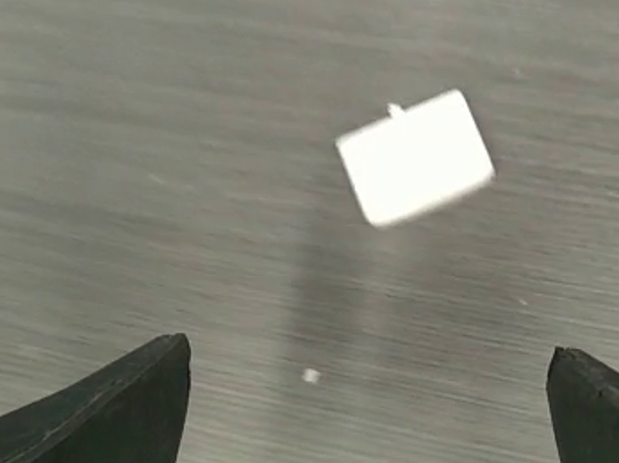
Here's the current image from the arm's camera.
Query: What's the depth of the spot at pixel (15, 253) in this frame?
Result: Looks like 286 mm.
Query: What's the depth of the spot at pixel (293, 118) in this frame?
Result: Looks like 264 mm.
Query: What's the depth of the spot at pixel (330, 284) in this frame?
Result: Looks like 257 mm.
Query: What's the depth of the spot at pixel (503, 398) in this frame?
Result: Looks like 240 mm.
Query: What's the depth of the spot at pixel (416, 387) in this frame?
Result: Looks like 247 mm.
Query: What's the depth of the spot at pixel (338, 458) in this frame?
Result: Looks like 252 mm.
